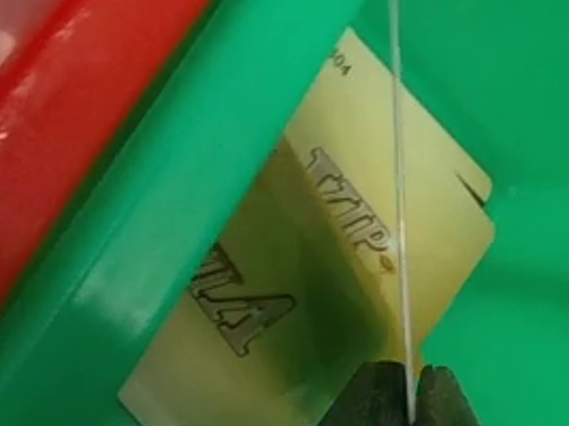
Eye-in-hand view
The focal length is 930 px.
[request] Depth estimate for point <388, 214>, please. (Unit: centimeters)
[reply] 19.5cm
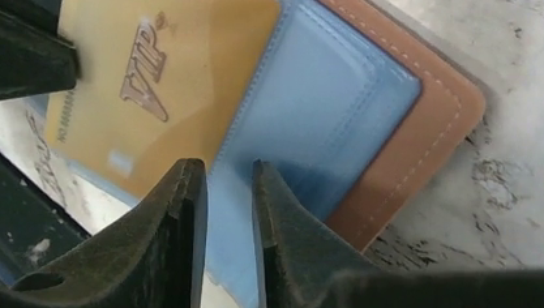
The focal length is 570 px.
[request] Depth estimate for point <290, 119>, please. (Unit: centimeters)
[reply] 14.1cm
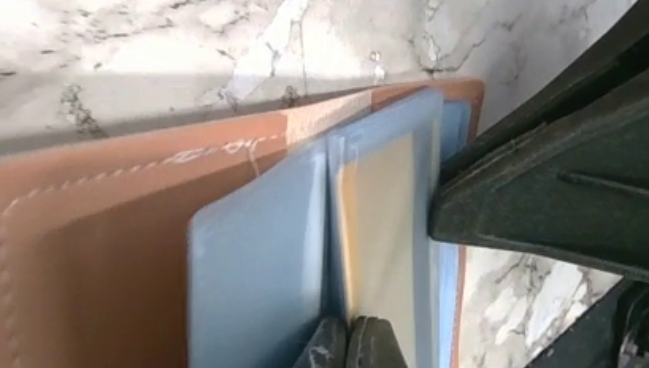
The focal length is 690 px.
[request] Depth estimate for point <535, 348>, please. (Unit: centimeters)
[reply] 31.3cm
